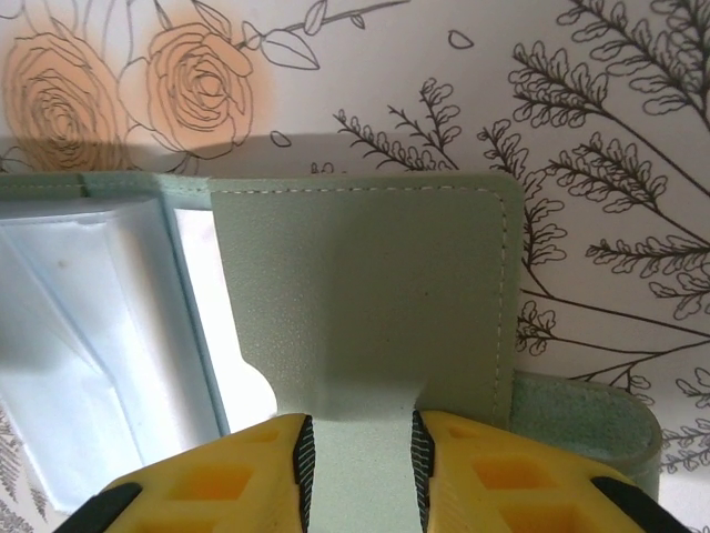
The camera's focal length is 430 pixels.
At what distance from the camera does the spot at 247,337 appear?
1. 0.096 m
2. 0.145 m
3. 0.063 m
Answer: 1
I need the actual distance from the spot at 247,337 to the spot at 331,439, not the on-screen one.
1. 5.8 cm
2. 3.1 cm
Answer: 2
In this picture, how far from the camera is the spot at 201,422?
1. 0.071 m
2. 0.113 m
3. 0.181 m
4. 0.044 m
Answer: 2
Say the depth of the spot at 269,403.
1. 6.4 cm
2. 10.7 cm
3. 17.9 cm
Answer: 2
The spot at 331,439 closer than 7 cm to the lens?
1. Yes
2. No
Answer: 2
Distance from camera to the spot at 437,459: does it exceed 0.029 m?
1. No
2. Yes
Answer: 2
